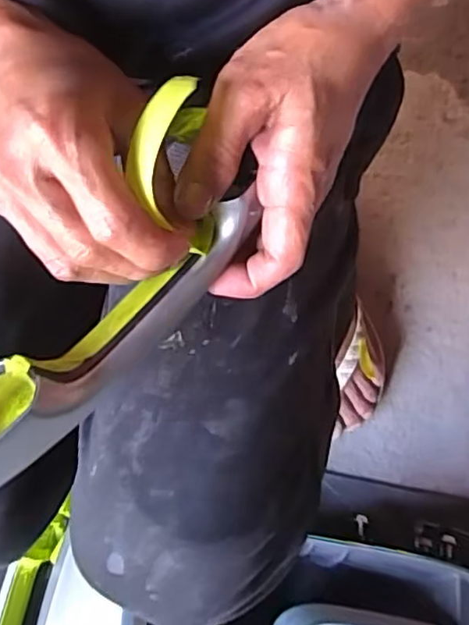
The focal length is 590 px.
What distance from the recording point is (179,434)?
30.0 cm

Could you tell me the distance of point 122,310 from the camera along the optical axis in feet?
0.885

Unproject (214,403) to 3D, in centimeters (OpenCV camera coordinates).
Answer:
(-1.1, 4.2, 30.3)

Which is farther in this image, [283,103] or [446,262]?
[446,262]

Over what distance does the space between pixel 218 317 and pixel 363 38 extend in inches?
5.87

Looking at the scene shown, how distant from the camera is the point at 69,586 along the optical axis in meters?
0.580

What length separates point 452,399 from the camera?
718 mm

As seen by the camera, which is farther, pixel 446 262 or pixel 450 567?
pixel 446 262

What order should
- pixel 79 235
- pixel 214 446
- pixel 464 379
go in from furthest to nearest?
1. pixel 464 379
2. pixel 214 446
3. pixel 79 235

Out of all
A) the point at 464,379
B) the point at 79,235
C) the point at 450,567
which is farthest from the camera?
the point at 464,379

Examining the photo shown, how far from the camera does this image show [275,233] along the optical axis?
26.3 centimetres

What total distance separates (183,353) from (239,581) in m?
0.112

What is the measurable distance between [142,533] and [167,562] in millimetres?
17

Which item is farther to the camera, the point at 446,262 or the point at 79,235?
the point at 446,262

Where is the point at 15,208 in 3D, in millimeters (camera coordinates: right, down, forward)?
(-90, -43, 233)

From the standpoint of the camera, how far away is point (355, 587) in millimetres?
598

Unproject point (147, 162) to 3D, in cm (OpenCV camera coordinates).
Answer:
(-3.3, -5.7, 21.6)

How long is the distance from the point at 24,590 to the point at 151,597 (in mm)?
417

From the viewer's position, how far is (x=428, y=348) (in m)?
0.723

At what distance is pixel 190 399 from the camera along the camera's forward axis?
302mm

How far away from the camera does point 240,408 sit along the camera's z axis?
307mm

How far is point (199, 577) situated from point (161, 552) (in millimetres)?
24

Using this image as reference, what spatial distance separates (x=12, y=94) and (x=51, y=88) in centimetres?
1.8
